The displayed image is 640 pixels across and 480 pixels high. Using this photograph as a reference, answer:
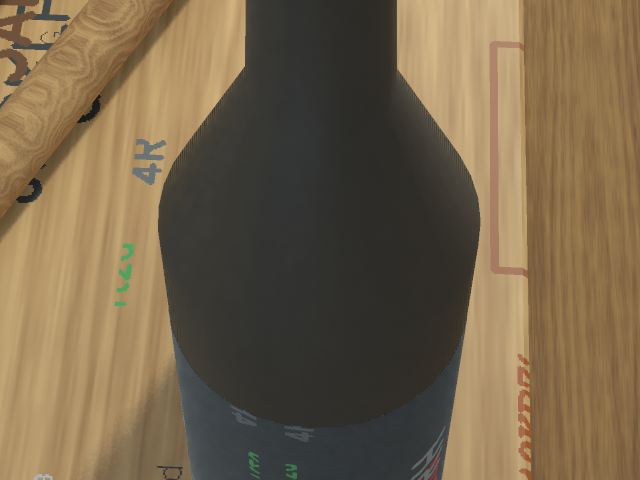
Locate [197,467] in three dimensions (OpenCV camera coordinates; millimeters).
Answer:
(-34, 64, 480)

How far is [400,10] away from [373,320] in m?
0.32

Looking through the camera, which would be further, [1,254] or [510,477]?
[1,254]

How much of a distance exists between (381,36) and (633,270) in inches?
54.73

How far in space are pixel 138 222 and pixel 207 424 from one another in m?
0.19

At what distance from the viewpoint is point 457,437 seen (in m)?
0.58

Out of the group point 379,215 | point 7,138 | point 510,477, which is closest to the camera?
point 379,215

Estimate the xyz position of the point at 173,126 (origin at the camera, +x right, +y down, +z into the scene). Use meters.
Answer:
(-0.055, -0.043, 0.646)

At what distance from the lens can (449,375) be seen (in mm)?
432

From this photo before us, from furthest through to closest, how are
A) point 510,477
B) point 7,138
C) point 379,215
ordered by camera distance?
point 7,138
point 510,477
point 379,215

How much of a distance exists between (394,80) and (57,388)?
27.0 centimetres

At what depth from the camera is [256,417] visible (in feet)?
1.36

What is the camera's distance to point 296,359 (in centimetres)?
38.5

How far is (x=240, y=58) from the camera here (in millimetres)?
664

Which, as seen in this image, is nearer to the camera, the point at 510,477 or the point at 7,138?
the point at 510,477

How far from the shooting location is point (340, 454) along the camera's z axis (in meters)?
0.43

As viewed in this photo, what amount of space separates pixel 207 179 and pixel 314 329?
4.1cm

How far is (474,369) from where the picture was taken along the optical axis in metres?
0.59

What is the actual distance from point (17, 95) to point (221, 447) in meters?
0.23

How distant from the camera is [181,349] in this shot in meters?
0.42

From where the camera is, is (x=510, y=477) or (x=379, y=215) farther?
(x=510, y=477)

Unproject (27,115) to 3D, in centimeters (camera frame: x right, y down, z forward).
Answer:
(-10.5, -4.5, 61.7)

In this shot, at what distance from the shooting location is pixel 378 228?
1.203 ft
